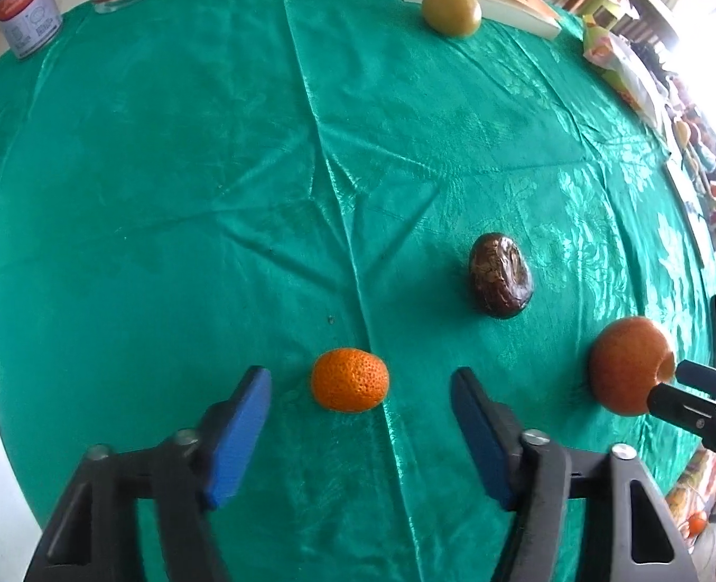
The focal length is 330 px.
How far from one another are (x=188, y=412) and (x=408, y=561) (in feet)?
0.464

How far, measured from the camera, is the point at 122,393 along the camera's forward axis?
0.120 metres

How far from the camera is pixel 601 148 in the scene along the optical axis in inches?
8.86

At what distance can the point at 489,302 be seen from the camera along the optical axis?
145 mm

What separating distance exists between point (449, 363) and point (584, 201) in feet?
0.574

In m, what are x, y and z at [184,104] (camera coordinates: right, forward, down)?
(-0.102, 0.148, -0.108)

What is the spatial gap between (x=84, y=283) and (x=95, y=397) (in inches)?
2.27

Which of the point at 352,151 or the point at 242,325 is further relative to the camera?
the point at 352,151

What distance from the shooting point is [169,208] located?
0.139 meters

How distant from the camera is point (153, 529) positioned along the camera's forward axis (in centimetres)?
10.9

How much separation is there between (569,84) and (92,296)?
16.98 inches

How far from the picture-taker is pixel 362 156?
0.541ft

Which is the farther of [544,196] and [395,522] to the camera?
[544,196]

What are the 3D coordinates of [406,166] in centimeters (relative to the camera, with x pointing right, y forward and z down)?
(2.7, 17.0, -6.9)

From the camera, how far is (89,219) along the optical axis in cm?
12.7

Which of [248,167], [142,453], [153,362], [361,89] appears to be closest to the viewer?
[142,453]

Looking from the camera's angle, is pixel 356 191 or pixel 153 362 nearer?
pixel 153 362

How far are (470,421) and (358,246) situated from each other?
0.097 m

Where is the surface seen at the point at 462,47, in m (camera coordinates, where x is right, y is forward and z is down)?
(0.087, 0.205, -0.201)

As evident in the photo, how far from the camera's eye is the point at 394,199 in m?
0.165

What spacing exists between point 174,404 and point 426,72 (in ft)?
0.829

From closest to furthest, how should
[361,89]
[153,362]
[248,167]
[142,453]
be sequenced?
[142,453] → [153,362] → [248,167] → [361,89]

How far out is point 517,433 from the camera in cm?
7.3
